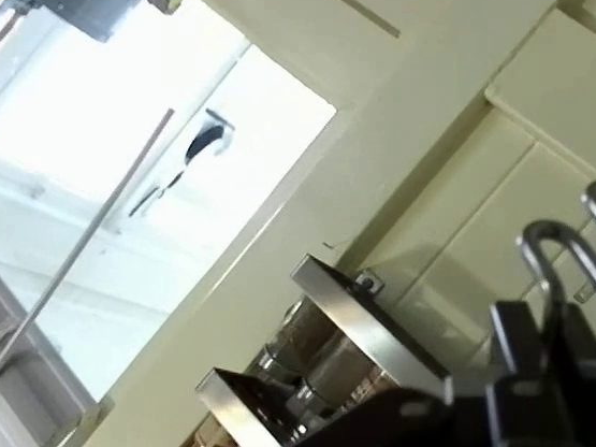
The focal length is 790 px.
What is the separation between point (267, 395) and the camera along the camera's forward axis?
68.3 centimetres

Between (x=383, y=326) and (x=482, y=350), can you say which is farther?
(x=482, y=350)

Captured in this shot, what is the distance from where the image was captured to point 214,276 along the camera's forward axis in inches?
32.86

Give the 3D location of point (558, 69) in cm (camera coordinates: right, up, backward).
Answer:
(22.7, 13.4, -67.3)

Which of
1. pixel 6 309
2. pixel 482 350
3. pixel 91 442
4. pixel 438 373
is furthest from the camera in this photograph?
pixel 6 309

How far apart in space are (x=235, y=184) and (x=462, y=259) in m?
2.33

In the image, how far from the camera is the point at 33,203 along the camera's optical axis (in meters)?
2.34

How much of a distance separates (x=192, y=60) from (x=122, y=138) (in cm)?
30.6

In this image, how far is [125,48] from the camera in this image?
2.12m

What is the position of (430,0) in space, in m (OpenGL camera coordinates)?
(0.153, 0.255, -0.907)

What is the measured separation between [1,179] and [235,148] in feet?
2.84

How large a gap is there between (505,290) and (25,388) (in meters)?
0.60

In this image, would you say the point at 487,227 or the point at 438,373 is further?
the point at 487,227

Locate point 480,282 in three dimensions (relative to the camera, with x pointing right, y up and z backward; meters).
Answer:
(0.160, -0.051, -0.672)

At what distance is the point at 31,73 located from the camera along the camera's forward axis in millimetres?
2132

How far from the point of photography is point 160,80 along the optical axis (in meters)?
2.23

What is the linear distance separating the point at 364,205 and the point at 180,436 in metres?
0.27

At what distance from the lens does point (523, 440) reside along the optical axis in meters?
0.10

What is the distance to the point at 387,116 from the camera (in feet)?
2.43

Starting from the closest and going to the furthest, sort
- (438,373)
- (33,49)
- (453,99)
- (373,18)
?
1. (438,373)
2. (453,99)
3. (373,18)
4. (33,49)

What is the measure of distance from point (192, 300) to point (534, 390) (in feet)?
2.39

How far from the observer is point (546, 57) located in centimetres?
68.2
